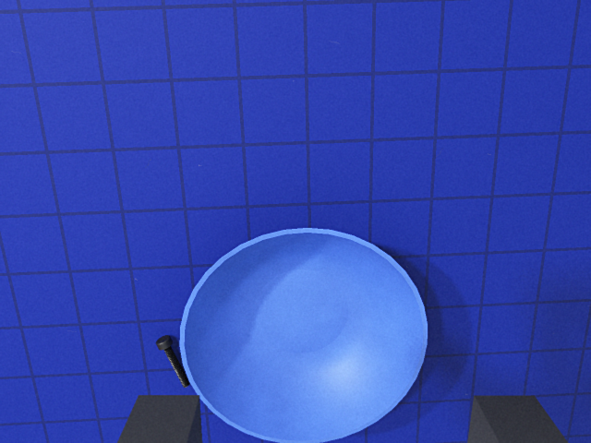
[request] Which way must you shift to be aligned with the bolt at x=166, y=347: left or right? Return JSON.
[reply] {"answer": "left"}
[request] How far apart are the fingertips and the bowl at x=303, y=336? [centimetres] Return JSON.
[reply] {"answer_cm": 27.2}
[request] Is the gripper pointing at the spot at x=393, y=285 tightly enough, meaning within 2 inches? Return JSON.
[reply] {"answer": false}
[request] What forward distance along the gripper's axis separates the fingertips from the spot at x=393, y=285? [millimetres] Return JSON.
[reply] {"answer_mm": 219}
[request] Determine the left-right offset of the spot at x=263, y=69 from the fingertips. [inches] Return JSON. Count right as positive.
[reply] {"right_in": -1.1}
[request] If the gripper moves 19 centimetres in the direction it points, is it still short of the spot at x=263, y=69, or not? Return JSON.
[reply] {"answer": true}
